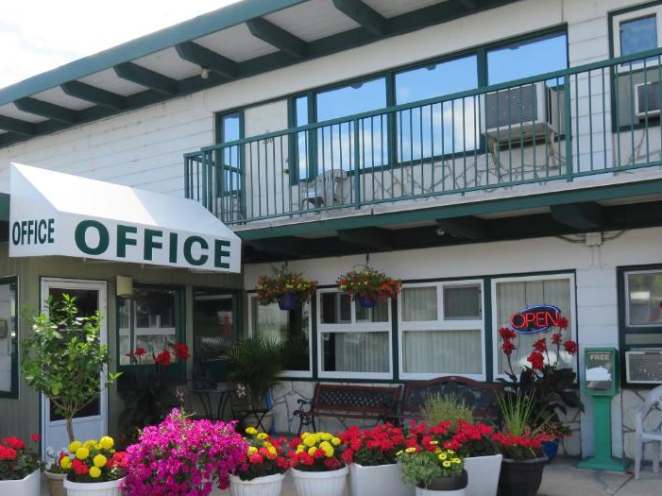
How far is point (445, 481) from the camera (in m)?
5.398
